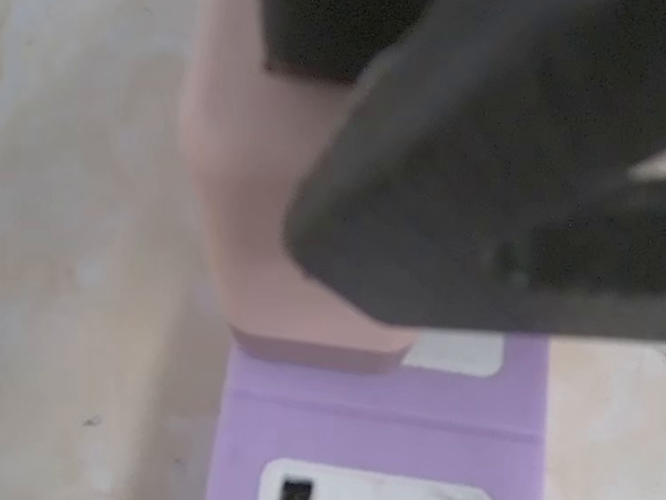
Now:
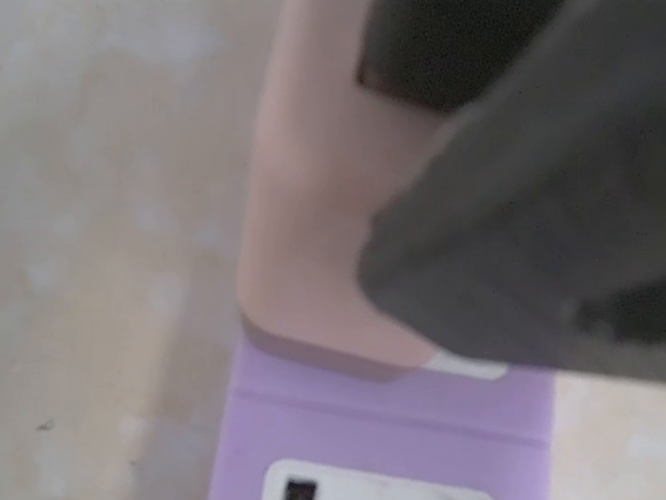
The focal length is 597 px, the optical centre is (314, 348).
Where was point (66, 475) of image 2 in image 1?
[111, 470]
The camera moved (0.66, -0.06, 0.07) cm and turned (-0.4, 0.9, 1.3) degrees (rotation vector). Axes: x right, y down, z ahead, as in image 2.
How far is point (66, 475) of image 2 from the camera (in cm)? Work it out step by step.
Same point in image 1: (111, 470)
Lens distortion: small, but non-square pixels can throw off triangulation
Estimated depth ≈ 10.6 cm
